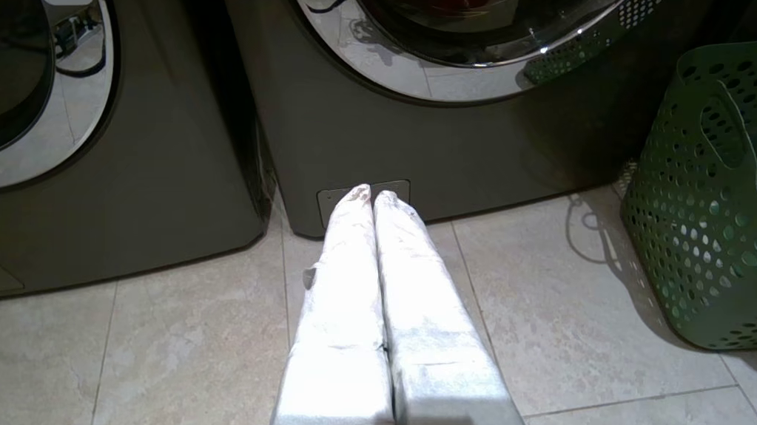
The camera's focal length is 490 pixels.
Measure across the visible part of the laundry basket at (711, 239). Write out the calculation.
Real size: about 44.4 cm
Endpoints: (711, 45), (711, 350)
Apparent size = 350 - 45 = 305 px
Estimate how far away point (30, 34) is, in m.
0.570
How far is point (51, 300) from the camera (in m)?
0.956
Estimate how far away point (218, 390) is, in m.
0.803
